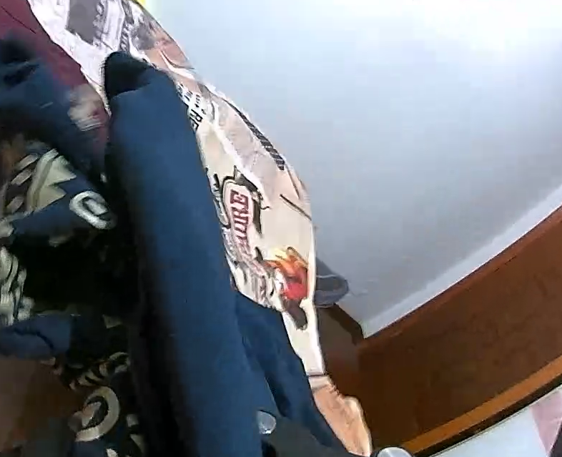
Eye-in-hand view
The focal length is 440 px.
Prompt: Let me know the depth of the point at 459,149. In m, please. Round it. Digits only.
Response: 1.80

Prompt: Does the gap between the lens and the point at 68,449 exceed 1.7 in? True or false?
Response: True

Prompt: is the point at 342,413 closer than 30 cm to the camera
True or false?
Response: False

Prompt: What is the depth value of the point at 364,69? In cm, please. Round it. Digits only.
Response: 150

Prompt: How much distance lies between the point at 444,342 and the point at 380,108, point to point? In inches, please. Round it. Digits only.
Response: 48

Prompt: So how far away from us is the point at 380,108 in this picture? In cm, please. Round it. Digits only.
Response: 162

